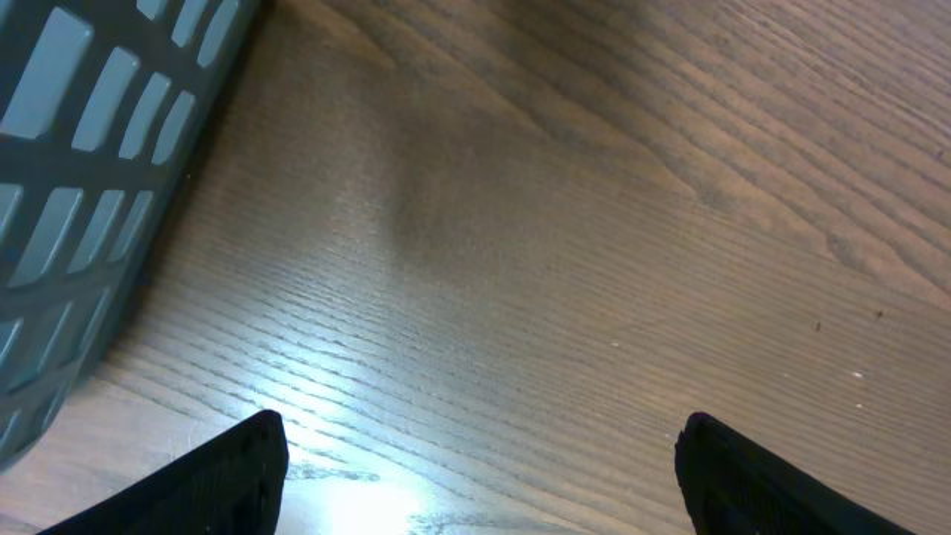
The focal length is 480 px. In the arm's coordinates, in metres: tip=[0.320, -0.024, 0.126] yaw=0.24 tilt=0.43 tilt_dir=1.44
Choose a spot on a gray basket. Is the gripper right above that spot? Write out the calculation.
Gray basket: pixel (113, 64)
Where the gripper would land: (428, 322)
Offset right in the picture ≈ -0.081 m
Offset up in the picture ≈ 0.081 m
Picture right, in the arm's axes = (cos(yaw), sin(yaw)) = (cos(0.24), sin(0.24)) = (0.971, 0.238)
Picture up, in the arm's axes = (-sin(yaw), cos(yaw)) = (-0.238, 0.971)
Move = offset right * picture right + offset up * picture up = -0.081 * (0.971, 0.238) + 0.081 * (-0.238, 0.971) = (-0.098, 0.059) m
Goal = tip + move = (0.320, -0.024) + (-0.098, 0.059) = (0.222, 0.035) m
Distance to move = sqrt((-0.098)^2 + 0.059^2) = 0.114 m
Lined up (within 0.02 m)? 0.114 >= 0.02, so no
